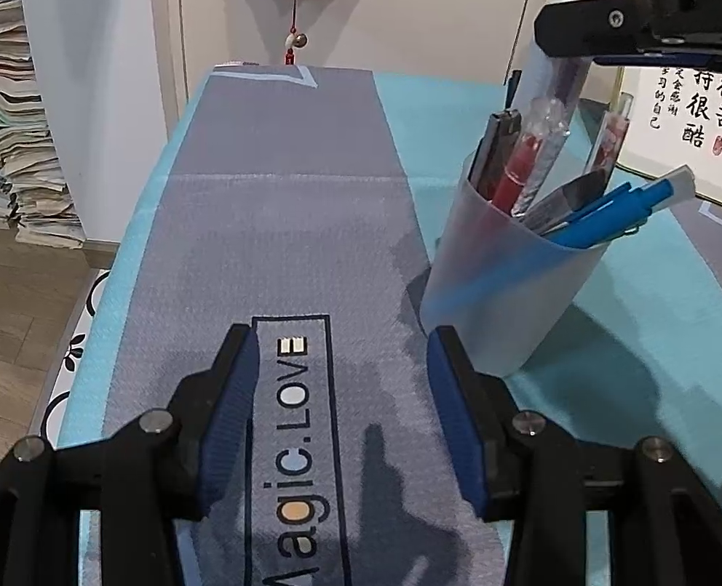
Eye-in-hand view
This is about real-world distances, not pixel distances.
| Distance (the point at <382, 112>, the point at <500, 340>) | 26 cm |
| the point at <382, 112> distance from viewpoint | 37 cm |
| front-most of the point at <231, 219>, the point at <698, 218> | the point at <231, 219> |
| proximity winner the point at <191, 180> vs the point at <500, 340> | the point at <500, 340> |
